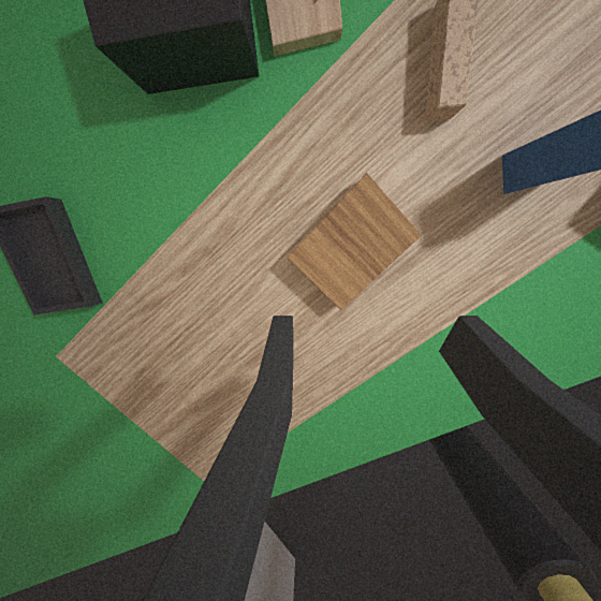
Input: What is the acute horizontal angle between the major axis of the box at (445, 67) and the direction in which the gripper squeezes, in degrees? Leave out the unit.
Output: 87
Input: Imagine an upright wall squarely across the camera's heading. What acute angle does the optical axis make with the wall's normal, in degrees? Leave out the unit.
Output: 75
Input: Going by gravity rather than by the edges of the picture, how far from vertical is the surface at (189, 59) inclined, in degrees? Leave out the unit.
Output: 0
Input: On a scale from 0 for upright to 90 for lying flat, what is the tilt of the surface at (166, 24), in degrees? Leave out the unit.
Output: 90
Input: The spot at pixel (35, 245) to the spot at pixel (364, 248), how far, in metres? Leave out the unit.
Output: 0.307
